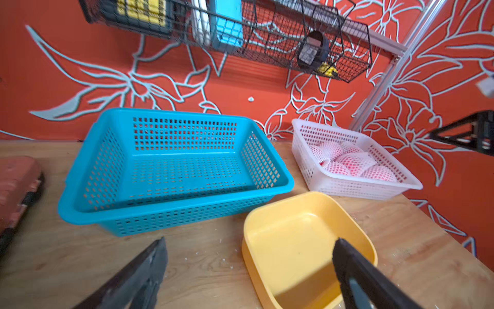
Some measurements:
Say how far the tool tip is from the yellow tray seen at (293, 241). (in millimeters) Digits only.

309

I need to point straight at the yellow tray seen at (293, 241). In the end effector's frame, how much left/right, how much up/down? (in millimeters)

right 92; down 235

